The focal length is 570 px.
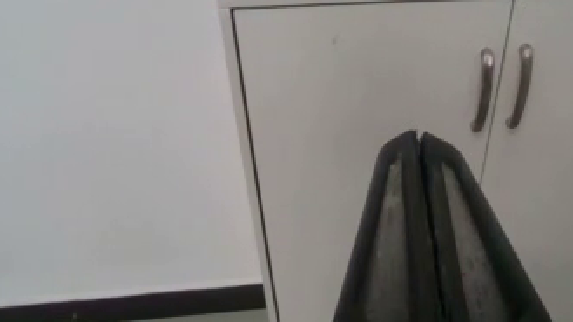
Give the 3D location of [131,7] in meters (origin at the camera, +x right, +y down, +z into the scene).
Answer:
(-0.187, -0.190, 0.749)

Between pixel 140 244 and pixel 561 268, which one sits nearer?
pixel 561 268

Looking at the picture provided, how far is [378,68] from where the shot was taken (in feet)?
1.607

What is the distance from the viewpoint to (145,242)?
1003 millimetres

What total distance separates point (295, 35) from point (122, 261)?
690 millimetres

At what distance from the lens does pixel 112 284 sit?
3.486 feet

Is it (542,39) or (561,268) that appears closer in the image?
(542,39)

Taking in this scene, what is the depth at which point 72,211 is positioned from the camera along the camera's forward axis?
95.5 cm

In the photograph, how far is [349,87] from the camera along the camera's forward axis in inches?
19.64

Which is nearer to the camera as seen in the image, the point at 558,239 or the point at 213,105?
the point at 558,239

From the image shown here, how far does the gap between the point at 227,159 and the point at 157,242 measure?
218 millimetres

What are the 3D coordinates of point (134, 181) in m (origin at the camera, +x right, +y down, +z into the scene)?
(-0.227, 0.033, 0.920)

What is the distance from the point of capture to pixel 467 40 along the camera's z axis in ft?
1.567

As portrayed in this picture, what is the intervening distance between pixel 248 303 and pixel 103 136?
1.410 feet

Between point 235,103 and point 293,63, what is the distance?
59mm

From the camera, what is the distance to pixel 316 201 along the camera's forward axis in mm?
581

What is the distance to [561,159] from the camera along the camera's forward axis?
1.874 feet

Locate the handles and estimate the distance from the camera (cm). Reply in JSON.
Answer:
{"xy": [523, 86], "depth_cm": 50.0}
